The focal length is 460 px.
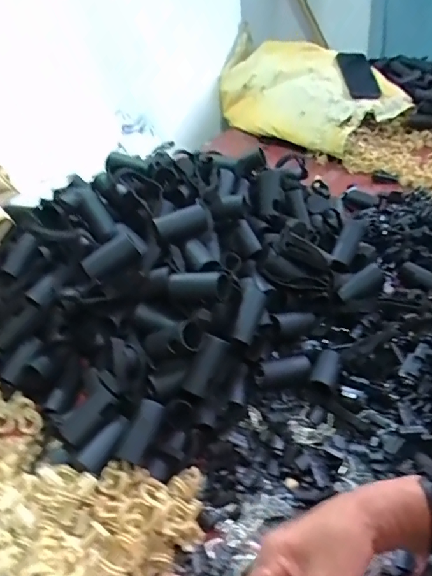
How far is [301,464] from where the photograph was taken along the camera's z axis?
1.480ft

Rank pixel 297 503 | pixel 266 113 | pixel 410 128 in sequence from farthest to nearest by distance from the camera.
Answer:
1. pixel 266 113
2. pixel 410 128
3. pixel 297 503

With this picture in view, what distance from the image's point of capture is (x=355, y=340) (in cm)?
54.2

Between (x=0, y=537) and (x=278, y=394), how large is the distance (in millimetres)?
304

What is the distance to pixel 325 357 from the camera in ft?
1.80

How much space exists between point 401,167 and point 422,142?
12.6 centimetres

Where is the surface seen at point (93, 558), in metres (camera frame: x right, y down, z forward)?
(-0.100, 0.221, 0.377)

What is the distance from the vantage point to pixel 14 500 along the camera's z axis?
42.4 centimetres

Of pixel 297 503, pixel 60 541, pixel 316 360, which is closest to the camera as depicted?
pixel 60 541

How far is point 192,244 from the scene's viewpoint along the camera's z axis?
54.6cm

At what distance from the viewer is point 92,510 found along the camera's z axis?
15.93 inches

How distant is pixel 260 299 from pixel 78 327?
218 millimetres

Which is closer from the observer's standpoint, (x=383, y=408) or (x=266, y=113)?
(x=383, y=408)

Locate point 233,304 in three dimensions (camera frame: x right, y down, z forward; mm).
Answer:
(19, 18, 506)

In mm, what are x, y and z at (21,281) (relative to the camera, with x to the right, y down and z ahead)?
(-247, -9, 588)

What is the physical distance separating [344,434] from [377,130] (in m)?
0.79

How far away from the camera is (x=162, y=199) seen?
0.57 m

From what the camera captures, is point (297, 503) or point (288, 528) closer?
point (288, 528)

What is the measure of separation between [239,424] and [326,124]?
0.74 m

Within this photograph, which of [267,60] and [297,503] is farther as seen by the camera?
[267,60]

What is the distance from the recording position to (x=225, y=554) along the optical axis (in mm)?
406

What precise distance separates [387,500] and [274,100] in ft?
3.36

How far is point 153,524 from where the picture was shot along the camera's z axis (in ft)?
1.30
